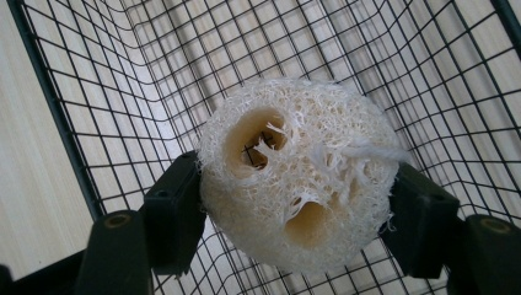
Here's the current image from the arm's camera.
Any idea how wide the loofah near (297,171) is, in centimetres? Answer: It measures about 6.1 cm.
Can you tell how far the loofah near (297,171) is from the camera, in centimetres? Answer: Its depth is about 7.7 cm.
